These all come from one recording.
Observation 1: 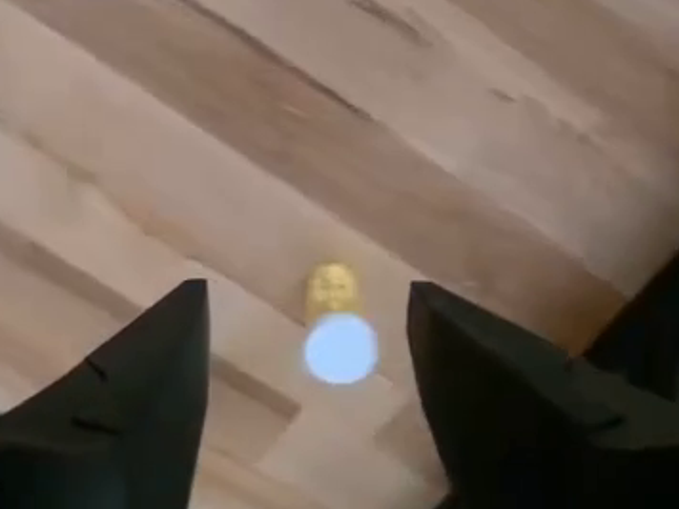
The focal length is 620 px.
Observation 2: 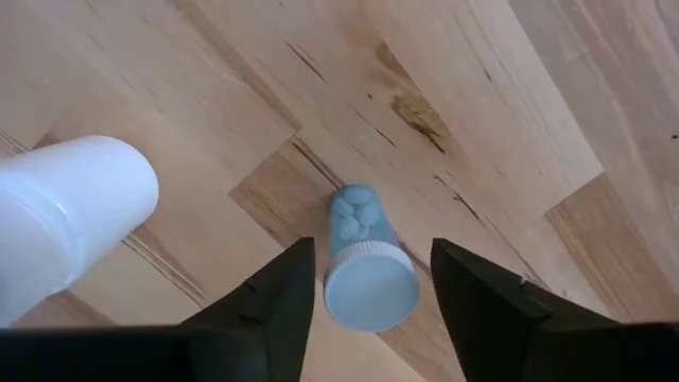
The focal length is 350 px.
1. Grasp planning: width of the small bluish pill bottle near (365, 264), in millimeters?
22
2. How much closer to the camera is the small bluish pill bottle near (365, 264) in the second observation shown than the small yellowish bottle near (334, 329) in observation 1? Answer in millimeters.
129
